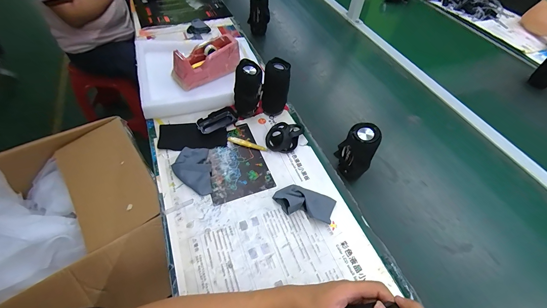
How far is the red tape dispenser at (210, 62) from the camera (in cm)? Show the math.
Endpoints: (171, 73), (239, 51)
True span ≈ 21.0 cm
Apparent span = sqrt((239 - 171)^2 + (73 - 51)^2) = 71 px
Focal length ≈ 250 px
Depth = focal length * true span / apparent span = 250 * 21.0 / 71 = 73.9 cm
